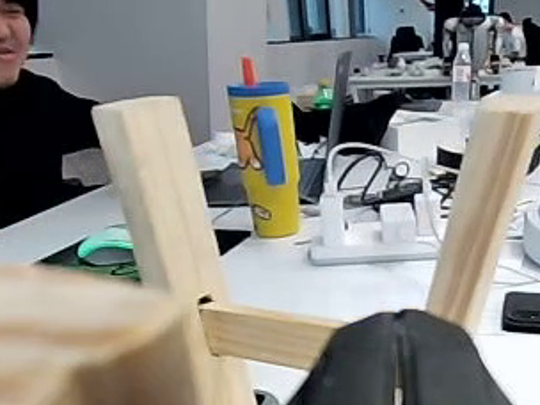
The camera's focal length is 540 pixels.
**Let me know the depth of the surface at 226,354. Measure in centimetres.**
19.9

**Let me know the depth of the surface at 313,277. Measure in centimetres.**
64.5

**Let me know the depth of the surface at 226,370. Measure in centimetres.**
20.6

